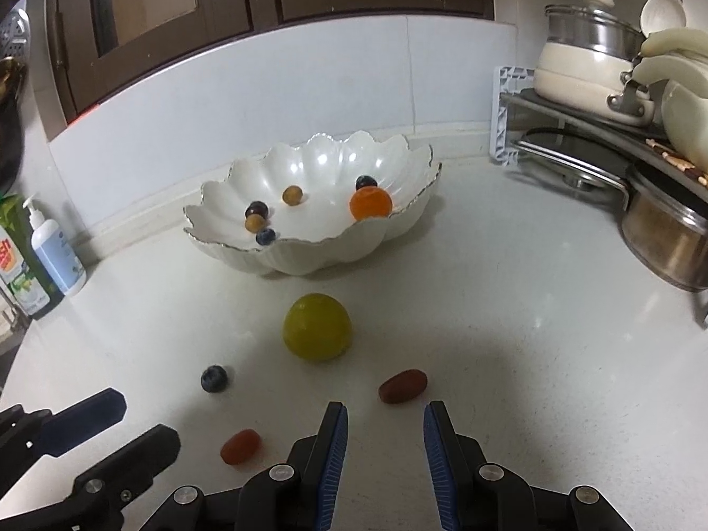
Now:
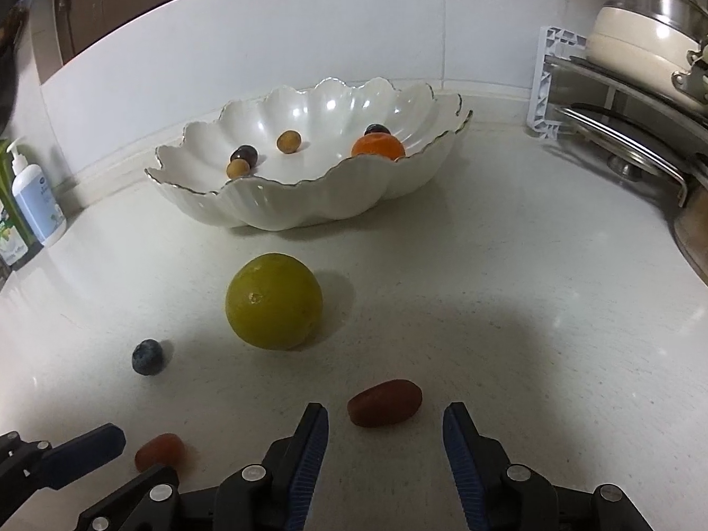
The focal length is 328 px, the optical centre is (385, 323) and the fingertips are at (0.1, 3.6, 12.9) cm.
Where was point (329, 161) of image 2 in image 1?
[327, 210]
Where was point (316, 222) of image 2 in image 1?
[331, 265]
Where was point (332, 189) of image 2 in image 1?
[346, 243]
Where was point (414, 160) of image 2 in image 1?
[403, 213]
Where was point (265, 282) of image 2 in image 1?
[311, 316]
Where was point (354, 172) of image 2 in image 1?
[362, 230]
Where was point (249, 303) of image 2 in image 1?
[303, 330]
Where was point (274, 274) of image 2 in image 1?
[317, 309]
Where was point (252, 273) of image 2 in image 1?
[301, 310]
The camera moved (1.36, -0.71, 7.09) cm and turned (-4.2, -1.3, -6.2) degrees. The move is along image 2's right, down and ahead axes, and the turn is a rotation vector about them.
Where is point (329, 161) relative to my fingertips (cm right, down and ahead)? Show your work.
Match in image 1: (327, 210)
Lens distortion: too large to triangulate
Depth ≈ 29.2 cm
Right of the camera ≈ -5.6 cm
Down from the camera ≈ -16.0 cm
Offset = (right, down, depth) − fingertips = (-5.6, -16.0, 29.2) − (0.1, 3.6, 12.9) = (-5.7, -19.6, 16.3) cm
Would closing now pinch that exact spot? no
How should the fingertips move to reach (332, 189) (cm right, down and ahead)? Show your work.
Match in image 1: (346, 243)
Lens distortion: too large to triangulate
Depth ≈ 17.0 cm
Right of the camera ≈ -3.0 cm
Down from the camera ≈ -7.5 cm
Offset = (right, down, depth) − fingertips = (-3.0, -7.5, 17.0) − (0.1, 3.6, 12.9) = (-3.1, -11.1, 4.1) cm
Would closing now pinch that exact spot? no
